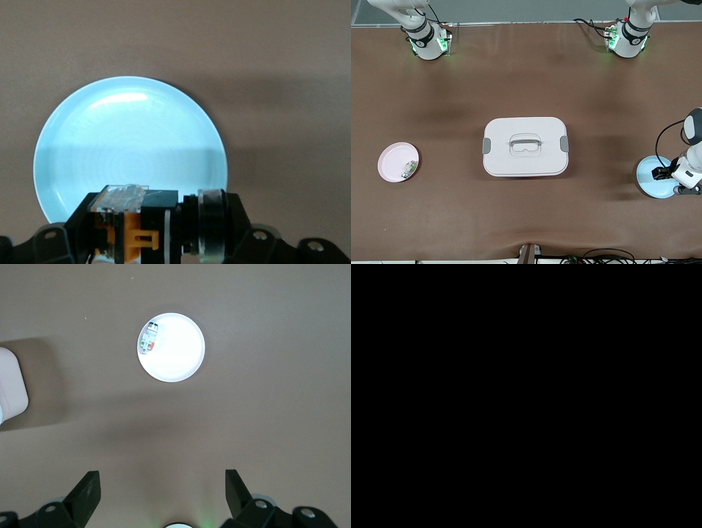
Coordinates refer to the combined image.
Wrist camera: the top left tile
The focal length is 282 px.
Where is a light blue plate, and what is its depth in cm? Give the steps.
Location: (127, 141)
Opposite edges: (34, 159), (215, 126)
Size in pixels = √((215 - 34)² + (159 - 126)²) = 184 px
True size ≈ 17.5 cm
Depth = focal length · true size / size in pixels = 282 · 17.5 / 184 = 26.8 cm
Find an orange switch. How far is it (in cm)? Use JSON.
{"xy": [141, 233], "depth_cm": 12.4}
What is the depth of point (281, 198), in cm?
28.5
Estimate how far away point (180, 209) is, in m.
0.129
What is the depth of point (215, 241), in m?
0.128
